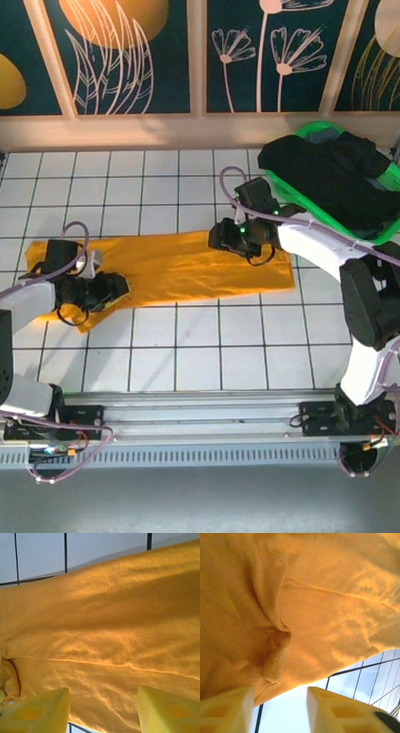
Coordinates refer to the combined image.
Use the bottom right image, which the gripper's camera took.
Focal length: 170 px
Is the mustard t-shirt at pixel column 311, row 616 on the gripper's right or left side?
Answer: Right.
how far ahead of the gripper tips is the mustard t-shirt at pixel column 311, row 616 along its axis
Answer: About 63 millimetres.
